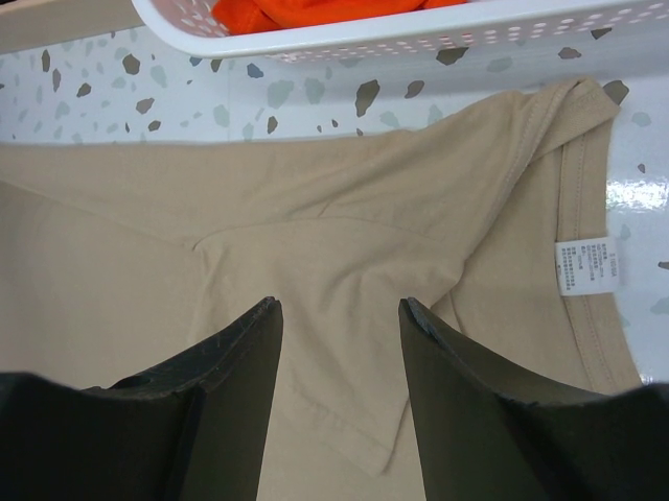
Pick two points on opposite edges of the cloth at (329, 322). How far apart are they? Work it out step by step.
Real span: about 22.7 cm
Edges: (308, 141), (345, 455)
Span in the image = sqrt((345 - 308)^2 + (455 - 141)^2) = 316 px
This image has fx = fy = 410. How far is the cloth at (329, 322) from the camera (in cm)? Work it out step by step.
Depth = focal length * real span / span in the image = 410 * 22.7 / 316 = 29.5 cm
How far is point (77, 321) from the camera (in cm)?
39.6
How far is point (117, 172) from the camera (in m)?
0.363
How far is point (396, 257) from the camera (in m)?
0.272
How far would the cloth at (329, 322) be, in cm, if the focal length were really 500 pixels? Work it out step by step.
Depth = focal length * real span / span in the image = 500 * 22.7 / 316 = 35.9 cm
